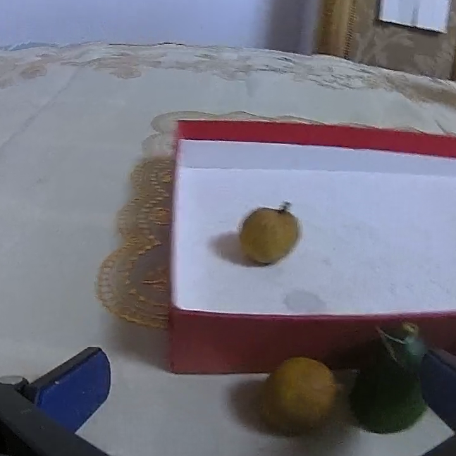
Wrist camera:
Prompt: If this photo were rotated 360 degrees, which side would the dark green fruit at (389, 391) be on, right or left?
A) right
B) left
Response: A

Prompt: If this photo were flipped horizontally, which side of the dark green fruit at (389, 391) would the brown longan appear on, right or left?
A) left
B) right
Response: B

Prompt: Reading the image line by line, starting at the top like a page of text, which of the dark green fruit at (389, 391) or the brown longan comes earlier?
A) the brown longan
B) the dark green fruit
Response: A

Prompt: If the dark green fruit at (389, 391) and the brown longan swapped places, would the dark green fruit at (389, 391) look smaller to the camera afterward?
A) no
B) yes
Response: B

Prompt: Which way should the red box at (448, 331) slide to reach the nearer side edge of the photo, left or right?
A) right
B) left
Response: A

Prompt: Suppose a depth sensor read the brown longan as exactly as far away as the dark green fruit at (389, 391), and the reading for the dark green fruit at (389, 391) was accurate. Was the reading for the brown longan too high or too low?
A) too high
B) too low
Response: B

